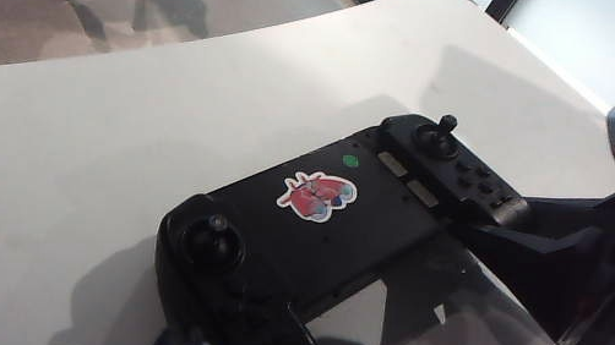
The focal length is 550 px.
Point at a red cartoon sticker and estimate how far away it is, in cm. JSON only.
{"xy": [314, 196], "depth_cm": 32.4}
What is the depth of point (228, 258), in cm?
25.4
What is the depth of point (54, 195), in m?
0.30
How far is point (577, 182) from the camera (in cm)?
44.2
